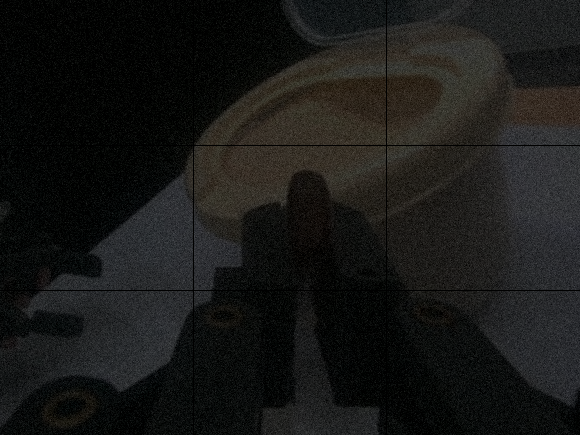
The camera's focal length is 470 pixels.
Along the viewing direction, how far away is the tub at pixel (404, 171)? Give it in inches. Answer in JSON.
{"result_in": 8.5}
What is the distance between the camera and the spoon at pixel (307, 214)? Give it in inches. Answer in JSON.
{"result_in": 3.5}
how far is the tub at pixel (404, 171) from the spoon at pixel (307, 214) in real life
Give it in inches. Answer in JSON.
{"result_in": 5.4}
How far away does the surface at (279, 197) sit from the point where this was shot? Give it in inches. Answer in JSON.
{"result_in": 9.0}
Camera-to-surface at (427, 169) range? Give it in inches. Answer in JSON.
{"result_in": 8.6}
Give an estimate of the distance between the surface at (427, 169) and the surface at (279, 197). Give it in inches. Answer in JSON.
{"result_in": 2.7}
